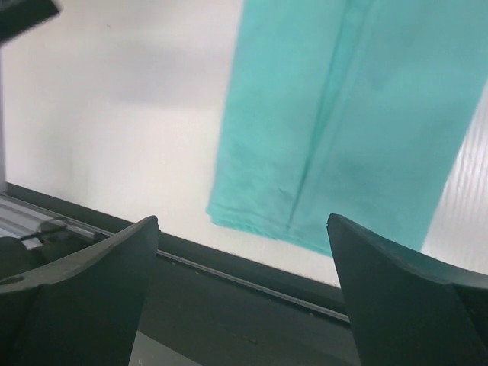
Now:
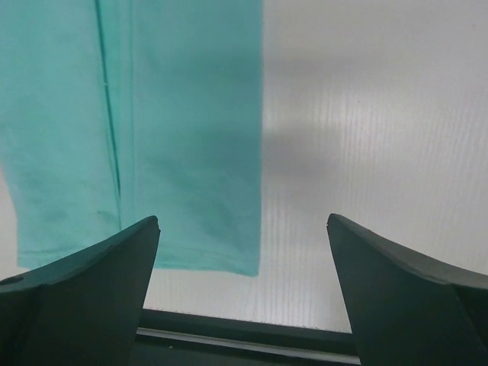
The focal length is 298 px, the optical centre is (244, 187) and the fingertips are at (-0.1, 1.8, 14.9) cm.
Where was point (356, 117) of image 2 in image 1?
out of view
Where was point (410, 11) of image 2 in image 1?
out of view
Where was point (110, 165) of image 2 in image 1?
[304, 157]
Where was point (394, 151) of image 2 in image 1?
out of view
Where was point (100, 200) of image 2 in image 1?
[284, 181]
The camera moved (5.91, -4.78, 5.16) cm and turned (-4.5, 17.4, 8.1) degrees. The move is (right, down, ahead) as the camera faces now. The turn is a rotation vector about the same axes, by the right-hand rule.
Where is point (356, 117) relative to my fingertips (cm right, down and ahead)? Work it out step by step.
Match in image 1: out of view, so can't triangulate
Depth ≈ 21.6 cm
Right of the camera = (x − centre x) × depth / focal length = (356 − 244) × 21.6 / 298 = 8.1 cm
Down from the camera = (y − centre y) × depth / focal length = (117 − 187) × 21.6 / 298 = -5.1 cm
Offset = (right, down, depth) − fingertips = (8.1, -5.1, 21.6) − (-0.1, 1.8, 14.9) = (8.2, -6.9, 6.7) cm
Would the fingertips close on that exact spot? no
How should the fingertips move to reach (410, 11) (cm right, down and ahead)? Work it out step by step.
Match in image 1: out of view, so can't triangulate
Depth ≈ 19.6 cm
Right of the camera = (x − centre x) × depth / focal length = (410 − 244) × 19.6 / 298 = 10.9 cm
Down from the camera = (y − centre y) × depth / focal length = (11 − 187) × 19.6 / 298 = -11.6 cm
Offset = (right, down, depth) − fingertips = (10.9, -11.6, 19.6) − (-0.1, 1.8, 14.9) = (11.0, -13.4, 4.7) cm
Would the fingertips close on that exact spot? no
